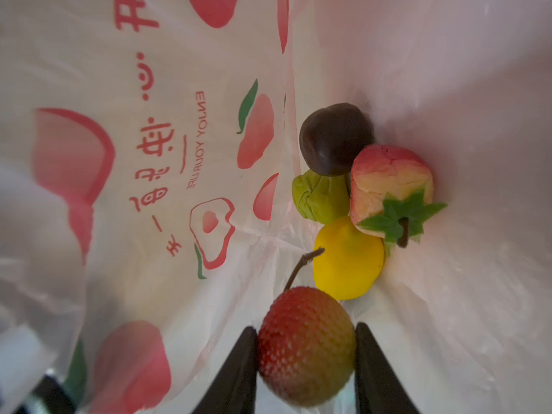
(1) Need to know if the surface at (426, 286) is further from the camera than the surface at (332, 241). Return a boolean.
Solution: false
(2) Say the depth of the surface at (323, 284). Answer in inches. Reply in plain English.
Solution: 8.3 inches or so.
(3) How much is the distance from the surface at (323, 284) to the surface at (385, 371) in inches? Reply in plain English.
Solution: Estimated: 6.0 inches.
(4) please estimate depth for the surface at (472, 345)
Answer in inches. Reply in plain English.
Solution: It's 4.7 inches away.
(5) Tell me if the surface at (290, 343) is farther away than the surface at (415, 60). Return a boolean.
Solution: false
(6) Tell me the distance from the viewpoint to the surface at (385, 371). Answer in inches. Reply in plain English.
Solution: Looks like 2.4 inches.
